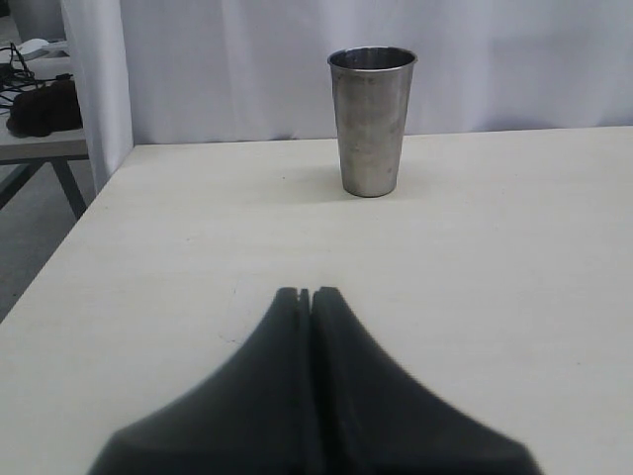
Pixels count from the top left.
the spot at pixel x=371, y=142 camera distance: 50 cm
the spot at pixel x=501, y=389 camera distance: 32 cm
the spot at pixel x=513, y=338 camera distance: 35 cm
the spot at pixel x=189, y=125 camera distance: 67 cm
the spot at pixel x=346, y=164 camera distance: 53 cm
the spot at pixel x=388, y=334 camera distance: 36 cm
